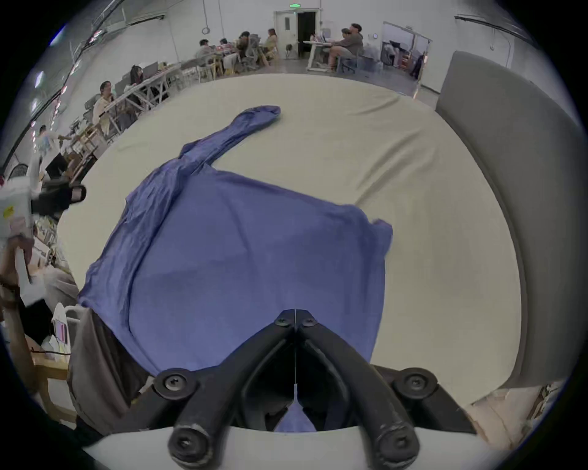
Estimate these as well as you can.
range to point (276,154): 36 cm.
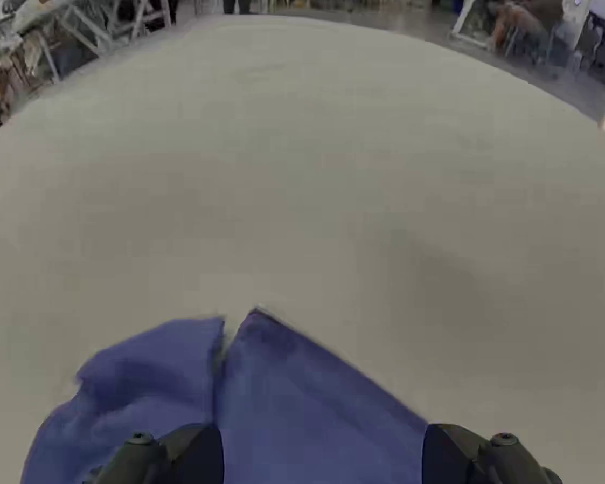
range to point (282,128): 33 cm.
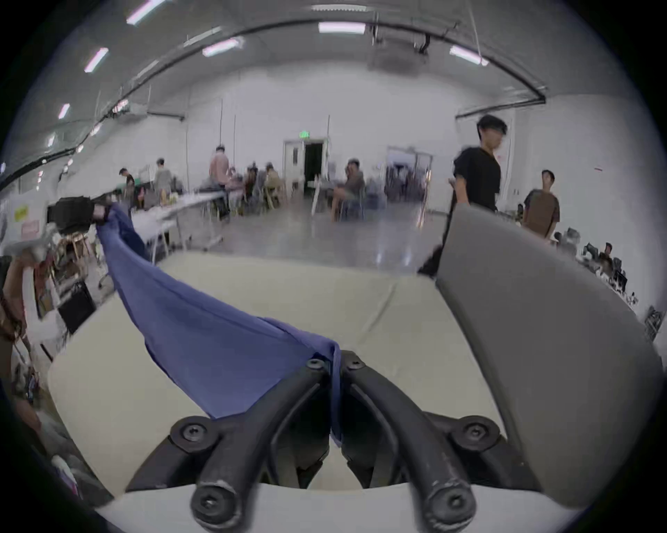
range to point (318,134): 563 cm.
